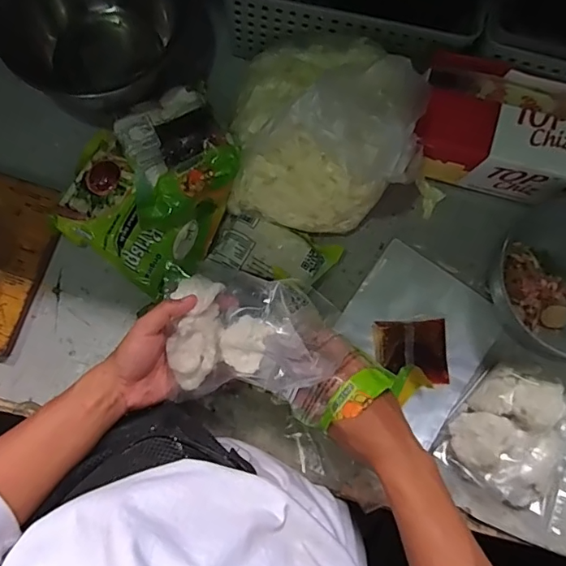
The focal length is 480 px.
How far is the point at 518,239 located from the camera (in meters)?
0.573

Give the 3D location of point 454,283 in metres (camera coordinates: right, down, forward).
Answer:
(0.191, 0.001, 0.567)

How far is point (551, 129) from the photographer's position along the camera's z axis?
523mm

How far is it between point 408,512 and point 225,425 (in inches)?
8.12

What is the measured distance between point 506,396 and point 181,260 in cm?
36.9

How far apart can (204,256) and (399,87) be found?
25.6cm

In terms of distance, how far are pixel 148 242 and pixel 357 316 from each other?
250mm

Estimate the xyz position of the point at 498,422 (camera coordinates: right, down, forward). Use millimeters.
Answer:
(216, 142, 513)

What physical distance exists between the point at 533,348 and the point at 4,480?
54.6 cm

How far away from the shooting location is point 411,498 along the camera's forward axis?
0.406 metres

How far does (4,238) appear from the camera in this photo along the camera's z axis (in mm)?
522

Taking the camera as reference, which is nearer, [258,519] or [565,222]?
[258,519]

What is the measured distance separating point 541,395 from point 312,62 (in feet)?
1.376

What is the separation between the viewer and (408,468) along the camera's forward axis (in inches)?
16.46

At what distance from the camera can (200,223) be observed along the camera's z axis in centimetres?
54.7

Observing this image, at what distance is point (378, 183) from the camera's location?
1.722 feet

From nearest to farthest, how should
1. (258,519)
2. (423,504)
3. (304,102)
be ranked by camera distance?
(258,519), (423,504), (304,102)

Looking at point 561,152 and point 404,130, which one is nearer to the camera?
point 404,130

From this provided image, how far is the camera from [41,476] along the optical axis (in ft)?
1.236

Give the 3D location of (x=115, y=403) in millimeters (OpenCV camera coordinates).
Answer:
(-154, 111, 425)

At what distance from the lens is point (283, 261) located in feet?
1.739

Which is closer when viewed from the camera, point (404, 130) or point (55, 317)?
point (404, 130)

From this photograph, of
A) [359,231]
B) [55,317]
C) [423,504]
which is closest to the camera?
[423,504]
